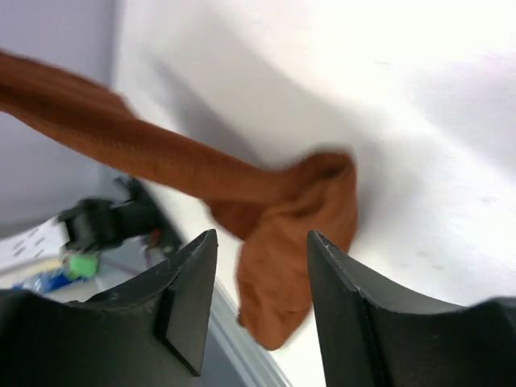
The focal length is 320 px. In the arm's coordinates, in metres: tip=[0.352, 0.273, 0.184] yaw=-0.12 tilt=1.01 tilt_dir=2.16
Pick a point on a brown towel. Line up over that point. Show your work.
Brown towel: pixel (269, 209)
Spot straight below the gripper: (404, 196)
Error right in the image ≈ -0.130 m
Error up in the image ≈ -0.027 m
Image right, in the arm's axes = (cos(yaw), sin(yaw)) = (cos(-0.12), sin(-0.12)) = (0.993, -0.120)
Image up, in the arm's axes = (-sin(yaw), cos(yaw)) = (0.120, 0.993)
Move = error right × image right + error up × image up = -0.130 × (0.993, -0.120) + (-0.027) × (0.120, 0.993) = (-0.132, -0.011) m
Goal = tip + move = (0.352, 0.273) + (-0.132, -0.011) = (0.220, 0.262) m
Distance to move = √((-0.132)² + (-0.011)²) = 0.132 m
Lined up before the move (within 0.02 m)? 0.132 ≥ 0.02, so no
